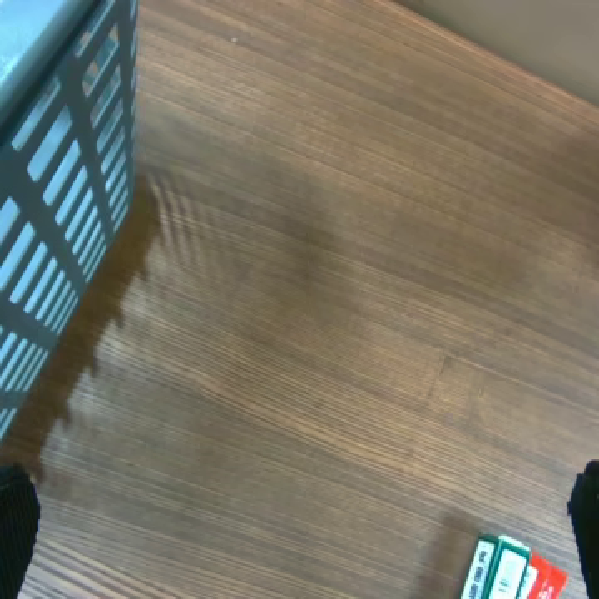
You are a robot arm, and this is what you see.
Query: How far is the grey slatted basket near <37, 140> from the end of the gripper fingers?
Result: 13.6 centimetres
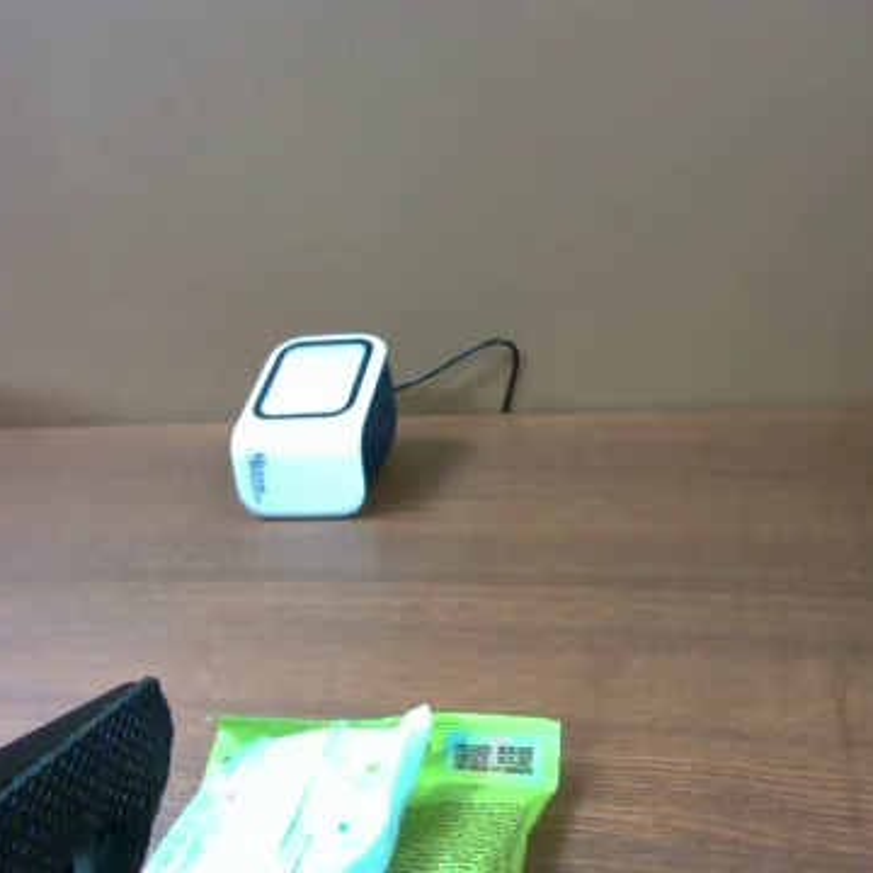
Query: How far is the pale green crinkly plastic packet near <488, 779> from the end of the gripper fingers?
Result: 22.5 centimetres
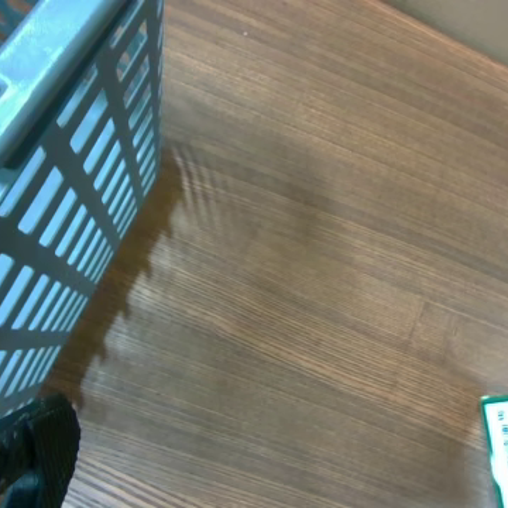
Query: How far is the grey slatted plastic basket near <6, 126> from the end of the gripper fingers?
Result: 9.4 centimetres
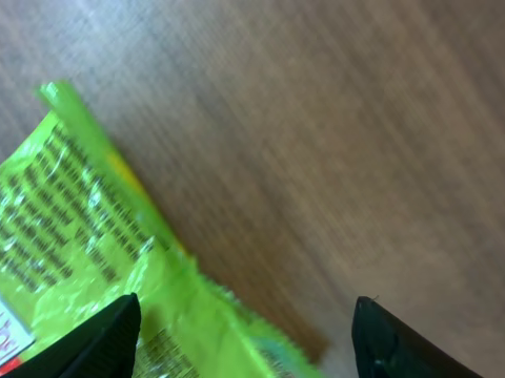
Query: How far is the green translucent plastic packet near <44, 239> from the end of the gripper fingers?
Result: 6.5 centimetres
